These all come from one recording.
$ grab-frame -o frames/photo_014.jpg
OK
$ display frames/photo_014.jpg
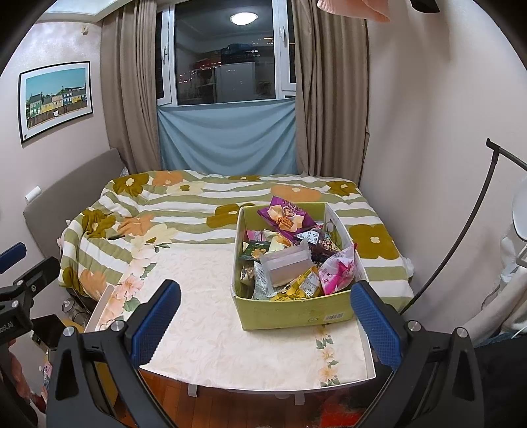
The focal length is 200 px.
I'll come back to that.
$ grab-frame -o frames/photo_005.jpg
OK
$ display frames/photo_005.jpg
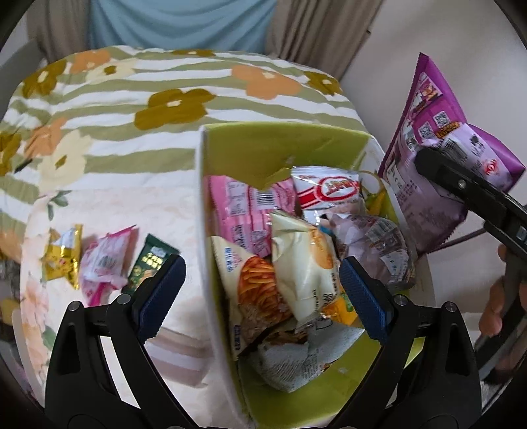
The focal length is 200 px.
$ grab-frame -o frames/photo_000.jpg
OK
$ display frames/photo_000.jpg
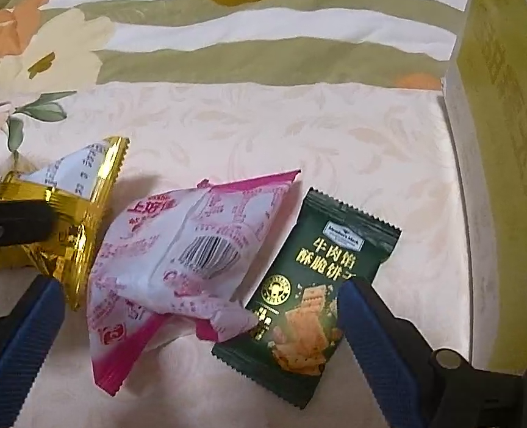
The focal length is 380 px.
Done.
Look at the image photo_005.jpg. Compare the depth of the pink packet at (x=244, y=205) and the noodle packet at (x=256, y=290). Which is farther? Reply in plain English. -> The pink packet is the farther one.
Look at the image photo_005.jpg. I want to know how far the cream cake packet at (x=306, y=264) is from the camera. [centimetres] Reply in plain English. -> That's 16.7 cm.
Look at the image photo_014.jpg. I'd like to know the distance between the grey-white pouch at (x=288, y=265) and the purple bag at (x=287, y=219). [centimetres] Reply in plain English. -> That's roughly 13.2 cm.
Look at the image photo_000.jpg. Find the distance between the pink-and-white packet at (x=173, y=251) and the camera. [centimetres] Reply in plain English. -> I'd say 13.7 cm.
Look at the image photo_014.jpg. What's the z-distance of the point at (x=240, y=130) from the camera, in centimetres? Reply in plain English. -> It's 154.4 cm away.
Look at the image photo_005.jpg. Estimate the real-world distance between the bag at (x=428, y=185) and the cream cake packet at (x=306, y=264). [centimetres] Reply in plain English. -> Around 11.8 cm.
